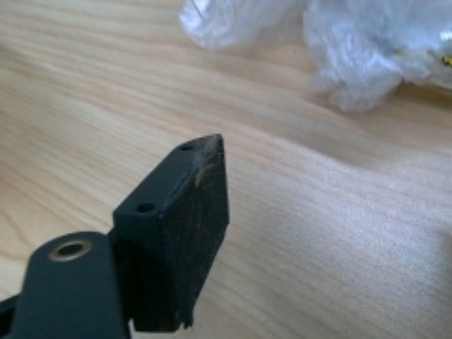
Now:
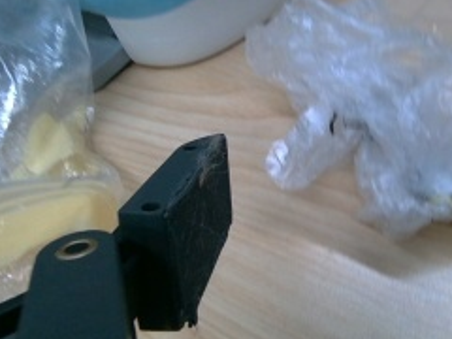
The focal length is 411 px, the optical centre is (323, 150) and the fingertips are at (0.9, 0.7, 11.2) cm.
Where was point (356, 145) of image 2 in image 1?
out of view
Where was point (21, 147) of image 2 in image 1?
out of view
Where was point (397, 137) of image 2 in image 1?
out of view
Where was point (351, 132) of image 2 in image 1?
out of view
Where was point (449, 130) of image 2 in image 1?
out of view
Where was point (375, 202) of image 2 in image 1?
[329, 63]
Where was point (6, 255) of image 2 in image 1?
out of view
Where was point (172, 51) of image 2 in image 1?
out of view
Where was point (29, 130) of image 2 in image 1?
out of view
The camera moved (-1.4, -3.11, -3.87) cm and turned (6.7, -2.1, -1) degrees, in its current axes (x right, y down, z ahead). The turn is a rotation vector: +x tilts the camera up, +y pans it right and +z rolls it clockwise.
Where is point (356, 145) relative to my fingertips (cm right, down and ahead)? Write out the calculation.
Same point in image 1: out of view, so can't triangulate
Depth: about 17.0 cm
Right of the camera = (x - centre x) * depth / focal length = (356 - 323) * 17.0 / 411 = 1.4 cm
Down from the camera = (y - centre y) * depth / focal length = (145 - 150) * 17.0 / 411 = -0.2 cm
From the fingertips = (right, down, depth) - fingertips = (1.4, -0.2, 17.0) - (0.9, 0.7, 11.2) = (0.5, -0.9, 5.8) cm
Between the fingers? no
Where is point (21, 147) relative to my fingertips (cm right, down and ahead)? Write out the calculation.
Same point in image 1: out of view, so can't triangulate
Depth: about 18.8 cm
Right of the camera: about -14.0 cm
Down from the camera: about -0.1 cm
From the fingertips = (right, down, depth) - fingertips = (-14.0, -0.1, 18.8) - (0.9, 0.7, 11.2) = (-14.9, -0.8, 7.6) cm
Between the fingers? no
